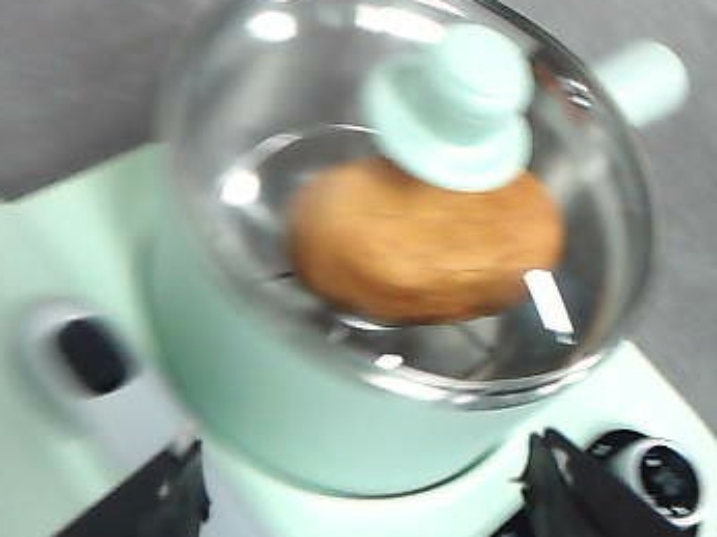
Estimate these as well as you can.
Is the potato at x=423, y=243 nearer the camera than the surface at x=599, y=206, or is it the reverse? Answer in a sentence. The potato at x=423, y=243 is closest.
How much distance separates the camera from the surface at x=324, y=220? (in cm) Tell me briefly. Estimated at 28.2 cm.
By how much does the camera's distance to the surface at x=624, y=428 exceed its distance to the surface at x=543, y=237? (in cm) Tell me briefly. About 6.8 cm further away.
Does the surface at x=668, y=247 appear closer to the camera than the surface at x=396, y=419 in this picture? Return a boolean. False
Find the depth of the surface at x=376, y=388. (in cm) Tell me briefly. Looks like 24.9 cm.
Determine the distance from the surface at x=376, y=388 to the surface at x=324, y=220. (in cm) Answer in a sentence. It's about 5.8 cm.
